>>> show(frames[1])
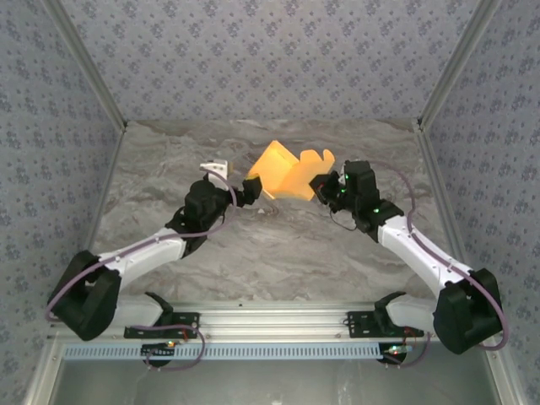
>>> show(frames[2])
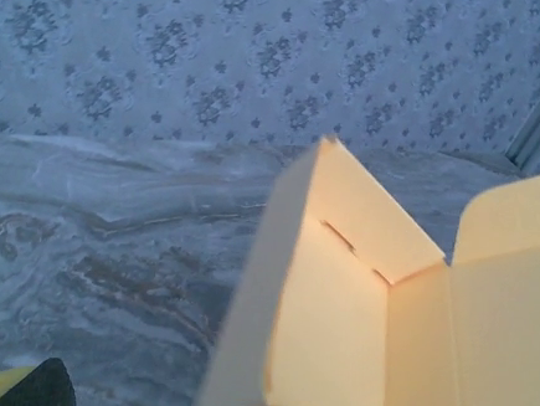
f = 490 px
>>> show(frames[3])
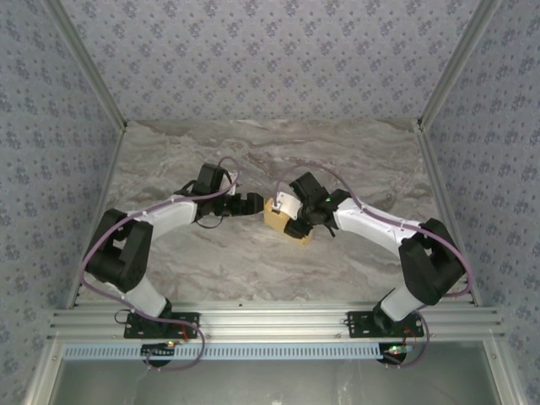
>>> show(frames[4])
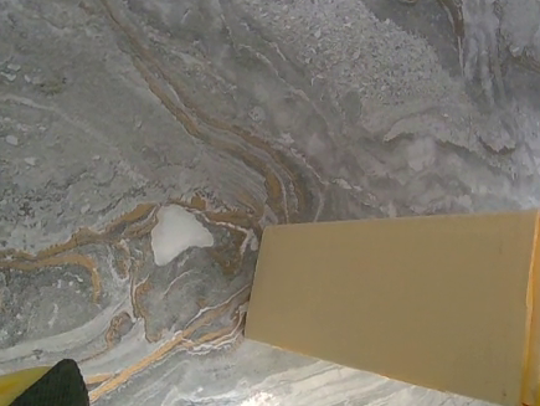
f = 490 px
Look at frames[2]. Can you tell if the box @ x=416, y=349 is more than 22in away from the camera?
no
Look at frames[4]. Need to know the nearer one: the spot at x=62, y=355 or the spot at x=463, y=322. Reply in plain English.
Looks like the spot at x=463, y=322.
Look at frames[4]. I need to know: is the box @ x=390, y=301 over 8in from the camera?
no
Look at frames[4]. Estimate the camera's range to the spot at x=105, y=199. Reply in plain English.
Maybe 5.8in.
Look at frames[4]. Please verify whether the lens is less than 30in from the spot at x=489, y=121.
yes
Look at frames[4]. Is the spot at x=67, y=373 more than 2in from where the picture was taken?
yes
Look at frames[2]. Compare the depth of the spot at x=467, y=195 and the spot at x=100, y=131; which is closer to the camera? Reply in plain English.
Looks like the spot at x=100, y=131.
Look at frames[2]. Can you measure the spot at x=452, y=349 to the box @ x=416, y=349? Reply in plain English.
~0.8in
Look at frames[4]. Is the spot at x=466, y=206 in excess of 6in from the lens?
yes
